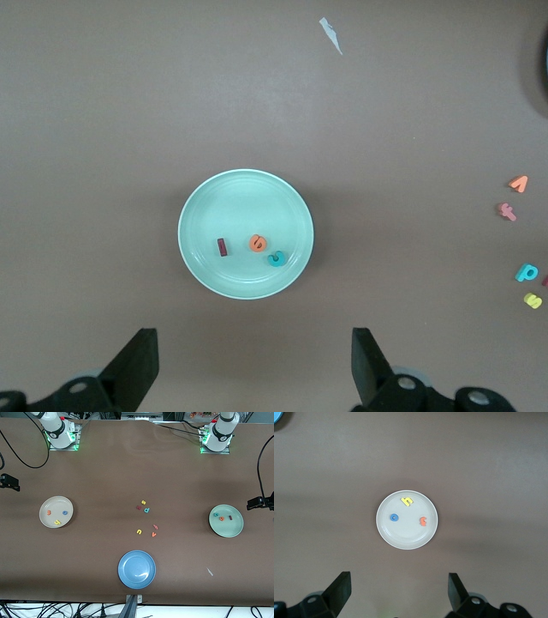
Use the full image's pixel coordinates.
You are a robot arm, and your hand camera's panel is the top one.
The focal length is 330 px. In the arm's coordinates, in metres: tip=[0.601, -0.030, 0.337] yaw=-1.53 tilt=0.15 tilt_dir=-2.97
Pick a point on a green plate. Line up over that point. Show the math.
Green plate: at (244, 201)
Spot straight below the gripper: (265, 197)
Offset right in the picture: about -0.030 m
Offset up in the picture: about -0.005 m
Picture right, in the arm's axes = (cos(yaw), sin(yaw)) = (cos(-1.53), sin(-1.53)) = (0.041, -0.999)
Picture up, in the arm's axes = (-sin(yaw), cos(yaw)) = (0.999, 0.041)
Move = offset right * picture right + offset up * picture up = -0.030 * (0.041, -0.999) + (-0.005) * (0.999, 0.041) = (-0.006, 0.030) m
Goal = tip + move = (0.601, -0.030) + (-0.006, 0.030) = (0.595, 0.000) m
Length of the move = sqrt((-0.006)^2 + 0.030^2) = 0.031 m
Lined up to begin with (within 0.02 m)? 0.031 >= 0.02, so no
